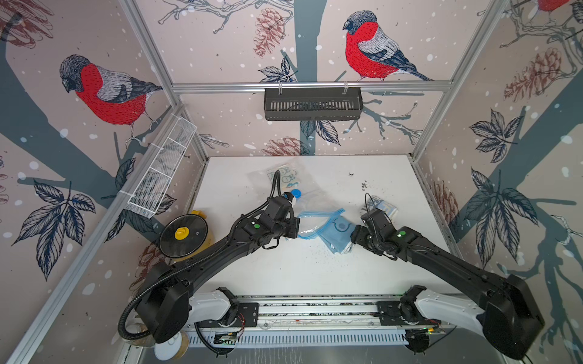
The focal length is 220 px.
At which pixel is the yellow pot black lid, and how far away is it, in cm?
(183, 234), 79.1 cm
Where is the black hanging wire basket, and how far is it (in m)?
(280, 104), 0.954 m
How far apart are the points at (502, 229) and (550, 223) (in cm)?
15.3
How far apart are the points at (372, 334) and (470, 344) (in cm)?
31.1
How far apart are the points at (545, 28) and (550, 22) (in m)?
0.013
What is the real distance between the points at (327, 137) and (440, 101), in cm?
54.4
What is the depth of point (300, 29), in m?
0.814
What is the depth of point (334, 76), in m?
0.938
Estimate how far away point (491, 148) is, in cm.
73.4
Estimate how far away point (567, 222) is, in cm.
53.5
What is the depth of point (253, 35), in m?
0.824
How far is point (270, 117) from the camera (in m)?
0.924
